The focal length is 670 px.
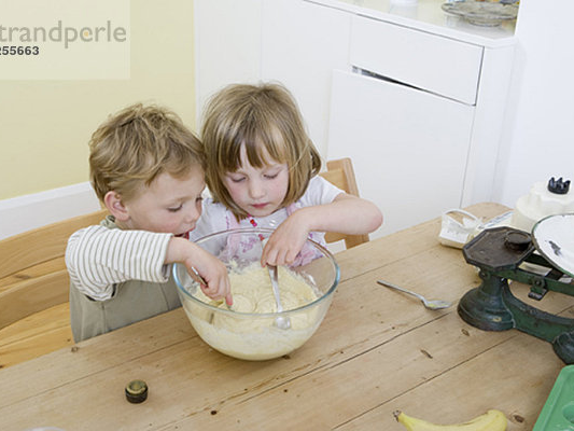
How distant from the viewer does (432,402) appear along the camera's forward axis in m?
0.96

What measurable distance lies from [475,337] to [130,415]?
56 cm

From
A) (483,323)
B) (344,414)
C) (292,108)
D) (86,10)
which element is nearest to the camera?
(344,414)

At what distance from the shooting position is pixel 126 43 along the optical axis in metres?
3.01

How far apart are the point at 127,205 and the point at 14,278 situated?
158 centimetres

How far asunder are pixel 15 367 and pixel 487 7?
1.68 metres

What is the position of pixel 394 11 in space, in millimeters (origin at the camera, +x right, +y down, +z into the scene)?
(343, -651, 2145)

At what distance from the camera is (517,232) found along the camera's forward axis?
1.18m

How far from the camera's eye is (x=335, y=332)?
1104mm

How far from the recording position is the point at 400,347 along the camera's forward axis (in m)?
1.07

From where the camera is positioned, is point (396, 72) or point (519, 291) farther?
point (396, 72)

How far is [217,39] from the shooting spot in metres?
3.03

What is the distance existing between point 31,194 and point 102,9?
0.86 meters

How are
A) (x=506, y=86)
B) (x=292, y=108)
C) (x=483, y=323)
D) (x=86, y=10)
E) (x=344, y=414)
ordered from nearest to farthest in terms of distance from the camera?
(x=344, y=414) → (x=483, y=323) → (x=292, y=108) → (x=506, y=86) → (x=86, y=10)

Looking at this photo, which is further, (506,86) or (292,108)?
(506,86)

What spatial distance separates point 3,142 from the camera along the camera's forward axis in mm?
2772

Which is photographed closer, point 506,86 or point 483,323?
point 483,323

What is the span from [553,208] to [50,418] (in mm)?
916

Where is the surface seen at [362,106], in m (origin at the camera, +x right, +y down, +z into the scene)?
(0.25, -0.36, 2.23)

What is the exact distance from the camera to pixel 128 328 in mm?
1094

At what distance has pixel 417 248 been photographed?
4.54ft

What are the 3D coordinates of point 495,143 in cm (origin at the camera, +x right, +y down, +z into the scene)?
(60, -21, 194)

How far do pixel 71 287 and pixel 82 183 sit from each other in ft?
5.99
